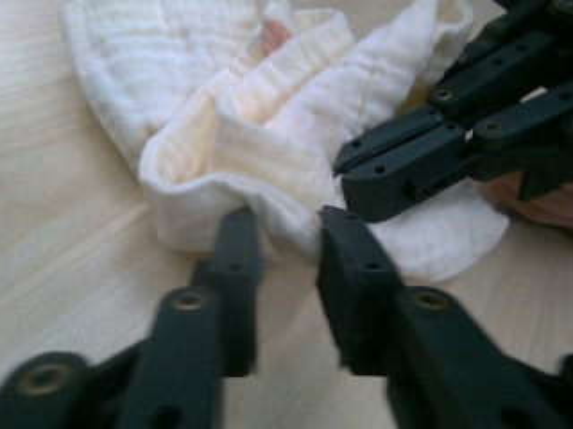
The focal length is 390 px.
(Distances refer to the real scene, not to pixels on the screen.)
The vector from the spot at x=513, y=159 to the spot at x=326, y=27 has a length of 78 millimetres.
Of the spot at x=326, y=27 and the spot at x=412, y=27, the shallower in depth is the spot at x=412, y=27.
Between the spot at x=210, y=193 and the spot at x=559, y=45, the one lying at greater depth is the spot at x=559, y=45.
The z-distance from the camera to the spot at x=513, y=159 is 129 millimetres.
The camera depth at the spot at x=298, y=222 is 95 millimetres.
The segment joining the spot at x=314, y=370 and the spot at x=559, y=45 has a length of 139 millimetres.
